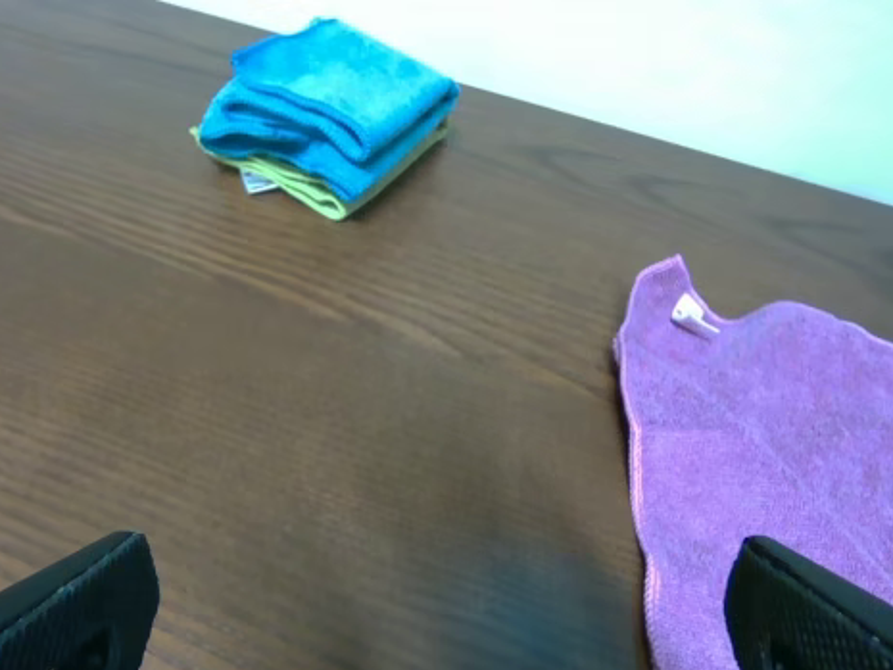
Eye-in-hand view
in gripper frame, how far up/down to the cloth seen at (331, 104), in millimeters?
up: 40mm

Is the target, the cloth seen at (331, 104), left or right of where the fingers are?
left

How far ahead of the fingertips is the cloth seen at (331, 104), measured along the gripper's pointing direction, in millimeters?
305mm

